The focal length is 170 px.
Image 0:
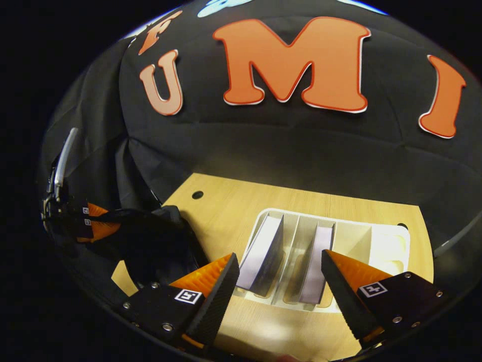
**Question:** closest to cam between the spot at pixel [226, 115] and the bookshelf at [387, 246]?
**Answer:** The bookshelf at [387, 246].

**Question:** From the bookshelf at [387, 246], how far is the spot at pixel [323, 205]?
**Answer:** 328 millimeters.

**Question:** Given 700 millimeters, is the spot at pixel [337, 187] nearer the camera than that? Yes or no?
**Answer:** Yes.

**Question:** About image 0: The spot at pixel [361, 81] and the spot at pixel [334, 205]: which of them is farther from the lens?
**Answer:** The spot at pixel [334, 205].

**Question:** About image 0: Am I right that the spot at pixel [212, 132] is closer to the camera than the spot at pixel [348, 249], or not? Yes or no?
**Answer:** No.

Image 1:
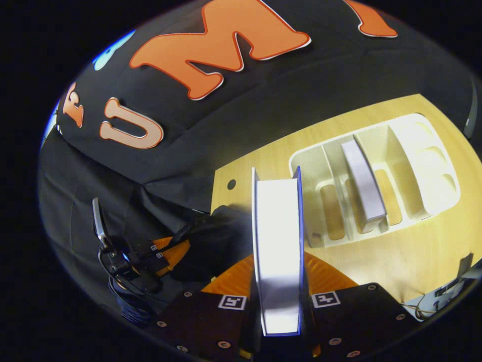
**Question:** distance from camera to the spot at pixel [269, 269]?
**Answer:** 104 millimeters.

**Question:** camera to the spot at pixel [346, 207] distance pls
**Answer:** 360 millimeters.

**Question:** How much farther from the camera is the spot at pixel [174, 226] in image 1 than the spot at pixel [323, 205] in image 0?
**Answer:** 438 millimeters.

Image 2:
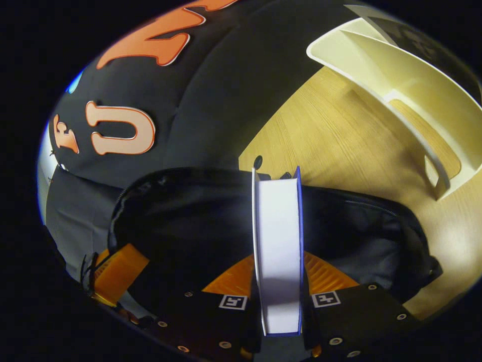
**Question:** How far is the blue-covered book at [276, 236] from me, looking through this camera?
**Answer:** 106 millimeters.

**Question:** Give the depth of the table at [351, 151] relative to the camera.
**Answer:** 243 millimeters.

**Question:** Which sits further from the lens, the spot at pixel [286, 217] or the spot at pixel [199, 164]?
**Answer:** The spot at pixel [199, 164].

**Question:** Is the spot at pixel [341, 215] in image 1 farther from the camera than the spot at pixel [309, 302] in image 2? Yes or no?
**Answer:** Yes.

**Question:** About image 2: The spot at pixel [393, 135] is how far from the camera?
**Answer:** 162 millimeters.

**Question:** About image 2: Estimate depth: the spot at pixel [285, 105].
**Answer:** 469 millimeters.

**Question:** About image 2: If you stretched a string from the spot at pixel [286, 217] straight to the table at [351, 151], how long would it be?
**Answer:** 237 millimeters.

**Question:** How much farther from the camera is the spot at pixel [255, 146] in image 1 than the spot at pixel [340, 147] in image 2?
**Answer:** 417 millimeters.

